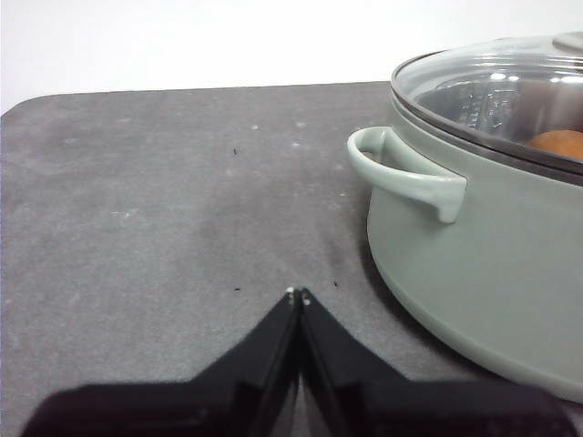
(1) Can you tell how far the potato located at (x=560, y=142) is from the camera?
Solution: 26.5 cm
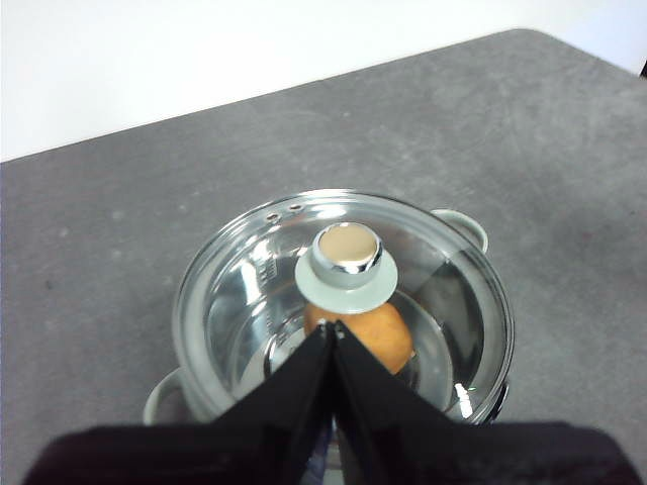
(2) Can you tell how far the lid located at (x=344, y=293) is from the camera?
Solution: 30.3 cm
